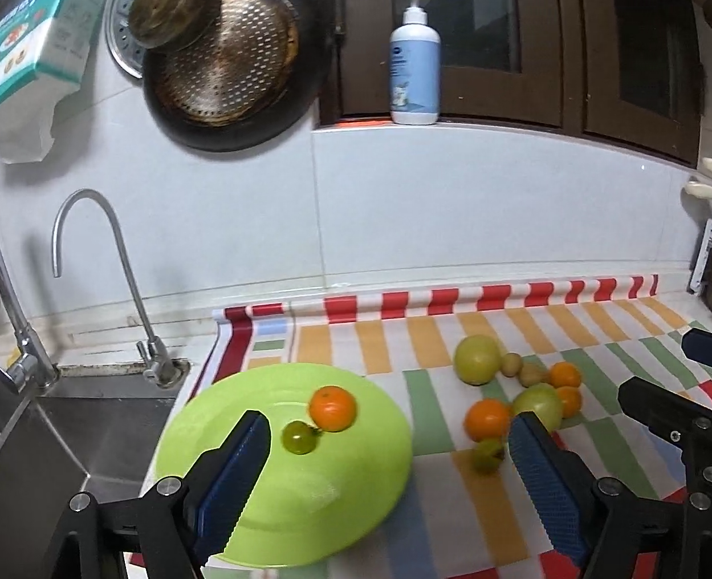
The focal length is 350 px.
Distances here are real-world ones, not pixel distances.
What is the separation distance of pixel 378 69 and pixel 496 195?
0.764 ft

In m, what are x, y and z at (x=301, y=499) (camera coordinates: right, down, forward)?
(-0.044, 0.155, 0.226)

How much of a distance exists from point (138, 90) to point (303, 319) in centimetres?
38.7

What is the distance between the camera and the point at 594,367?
1.095 feet

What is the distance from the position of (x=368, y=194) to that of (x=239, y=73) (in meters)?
0.211

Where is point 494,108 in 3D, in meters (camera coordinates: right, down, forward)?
(0.191, -0.267, 0.428)

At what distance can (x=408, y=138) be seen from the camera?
1.267 feet

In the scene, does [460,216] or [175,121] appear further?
[460,216]

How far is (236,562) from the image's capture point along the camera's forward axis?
0.166 meters

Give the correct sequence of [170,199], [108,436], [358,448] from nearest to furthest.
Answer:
[358,448]
[108,436]
[170,199]

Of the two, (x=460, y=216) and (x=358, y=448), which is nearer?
(x=358, y=448)

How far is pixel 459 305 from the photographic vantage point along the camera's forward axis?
1.513 feet

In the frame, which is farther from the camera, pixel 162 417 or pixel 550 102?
pixel 550 102

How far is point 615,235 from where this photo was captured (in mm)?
446

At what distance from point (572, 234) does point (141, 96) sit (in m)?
0.624

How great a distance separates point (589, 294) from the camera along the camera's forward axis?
1.508 feet

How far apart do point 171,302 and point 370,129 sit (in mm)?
352

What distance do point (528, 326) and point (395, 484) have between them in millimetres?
298

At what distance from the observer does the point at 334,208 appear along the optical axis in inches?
16.55

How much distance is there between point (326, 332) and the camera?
446mm

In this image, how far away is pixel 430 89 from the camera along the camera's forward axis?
369 millimetres

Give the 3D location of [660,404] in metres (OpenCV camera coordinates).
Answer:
(0.117, 0.042, 0.092)

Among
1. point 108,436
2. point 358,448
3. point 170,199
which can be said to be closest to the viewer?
point 358,448
